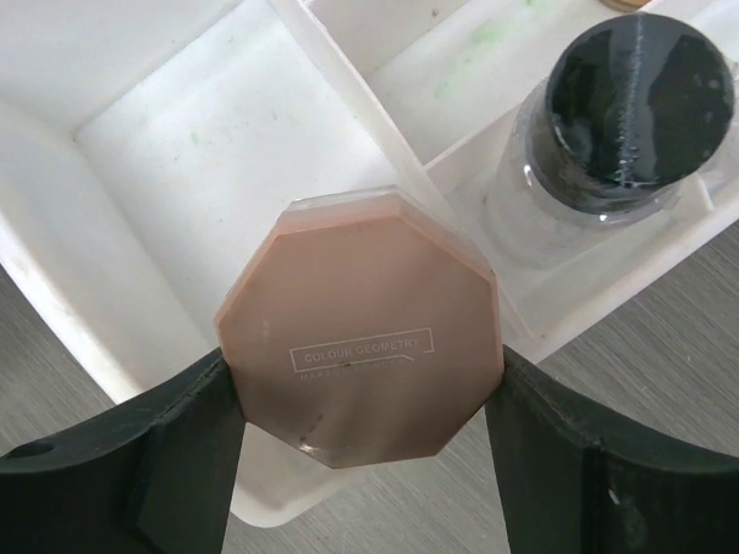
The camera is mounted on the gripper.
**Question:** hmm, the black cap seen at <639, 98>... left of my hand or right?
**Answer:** From what I can see, right.

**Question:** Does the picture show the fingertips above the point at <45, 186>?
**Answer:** No.

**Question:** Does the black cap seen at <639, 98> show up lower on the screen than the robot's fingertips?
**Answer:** No.

